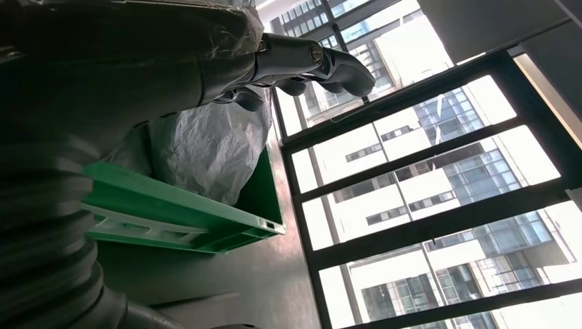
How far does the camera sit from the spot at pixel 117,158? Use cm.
29.4 centimetres
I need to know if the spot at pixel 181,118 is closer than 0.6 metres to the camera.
yes
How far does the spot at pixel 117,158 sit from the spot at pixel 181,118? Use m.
0.075 metres
